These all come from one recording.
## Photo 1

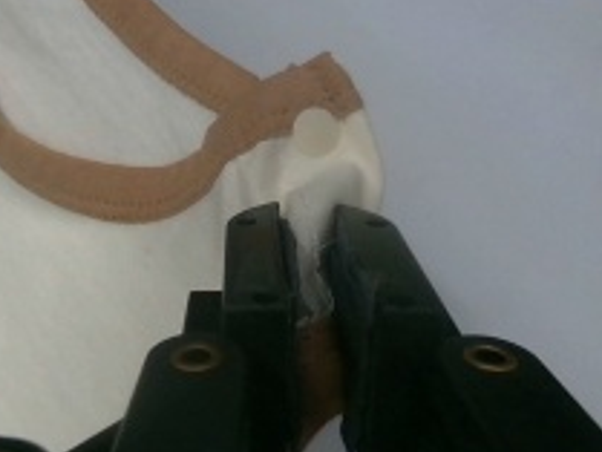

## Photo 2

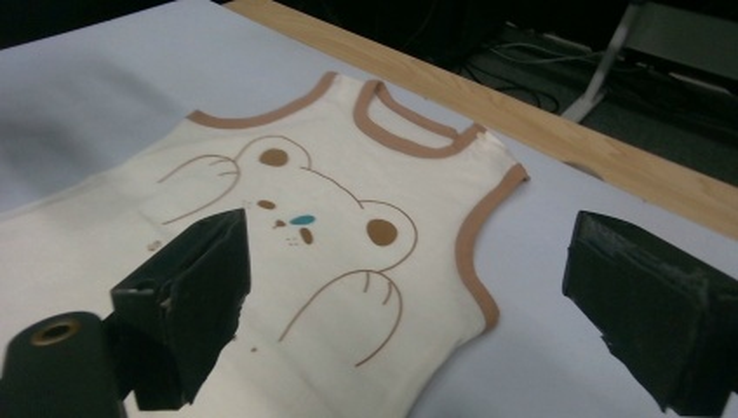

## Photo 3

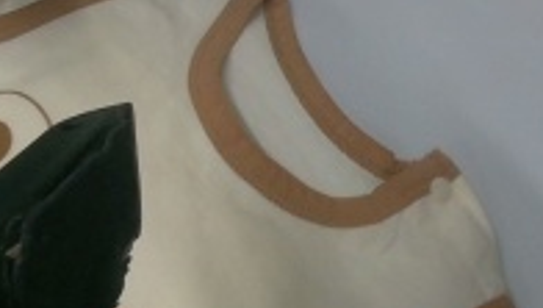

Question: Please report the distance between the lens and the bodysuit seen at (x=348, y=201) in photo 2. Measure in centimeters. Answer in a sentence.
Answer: The camera is 27.1 cm from the bodysuit seen at (x=348, y=201) in photo 2.

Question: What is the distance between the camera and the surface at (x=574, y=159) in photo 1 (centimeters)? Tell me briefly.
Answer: Its depth is about 24.3 cm.

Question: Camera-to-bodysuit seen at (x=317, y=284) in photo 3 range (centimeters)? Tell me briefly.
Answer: About 20.6 cm.

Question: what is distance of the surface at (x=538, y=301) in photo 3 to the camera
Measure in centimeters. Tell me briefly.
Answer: The surface at (x=538, y=301) in photo 3 sits about 19.8 cm away.

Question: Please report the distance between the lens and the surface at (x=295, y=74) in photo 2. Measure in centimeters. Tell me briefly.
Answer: Around 39.4 cm.

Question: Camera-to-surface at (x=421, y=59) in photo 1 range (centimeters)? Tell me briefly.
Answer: The depth is 25.9 cm.

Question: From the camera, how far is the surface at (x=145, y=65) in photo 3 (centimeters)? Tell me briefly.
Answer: Approximately 25.1 cm.

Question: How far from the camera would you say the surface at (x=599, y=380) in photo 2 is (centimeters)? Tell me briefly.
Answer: Approximately 19.0 cm.

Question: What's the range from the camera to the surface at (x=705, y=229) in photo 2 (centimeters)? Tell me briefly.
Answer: The depth is 26.4 cm.

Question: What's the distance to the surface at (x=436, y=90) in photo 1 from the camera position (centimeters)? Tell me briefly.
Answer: Looks like 25.2 cm.

